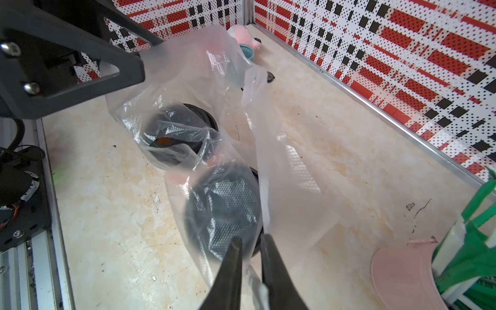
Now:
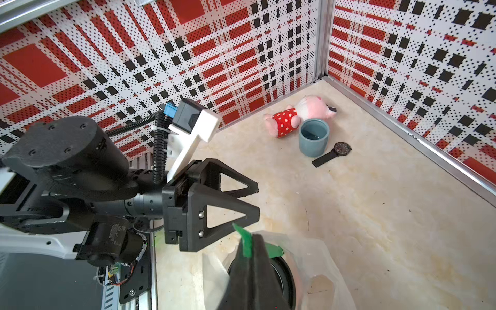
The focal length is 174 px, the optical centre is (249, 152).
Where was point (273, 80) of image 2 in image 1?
[201, 17]
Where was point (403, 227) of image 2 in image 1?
[311, 128]
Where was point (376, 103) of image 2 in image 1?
[294, 47]
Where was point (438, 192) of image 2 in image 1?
[335, 103]
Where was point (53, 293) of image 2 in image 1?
out of view
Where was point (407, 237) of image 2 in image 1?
[314, 134]
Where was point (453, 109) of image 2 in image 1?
[343, 40]
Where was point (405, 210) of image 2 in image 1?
[313, 116]
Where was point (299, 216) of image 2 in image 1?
[230, 131]
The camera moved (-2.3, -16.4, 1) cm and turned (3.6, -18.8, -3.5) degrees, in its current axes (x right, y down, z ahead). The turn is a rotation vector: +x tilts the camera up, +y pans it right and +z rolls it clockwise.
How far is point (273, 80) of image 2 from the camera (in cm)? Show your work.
Same point in image 1: (201, 17)
Lens distortion: small, but non-square pixels can throw off triangulation
Depth ≈ 66.7 cm
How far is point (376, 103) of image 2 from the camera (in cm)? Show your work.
Same point in image 1: (294, 47)
Lens distortion: small, but non-square pixels can throw off triangulation
Depth ≈ 57.0 cm
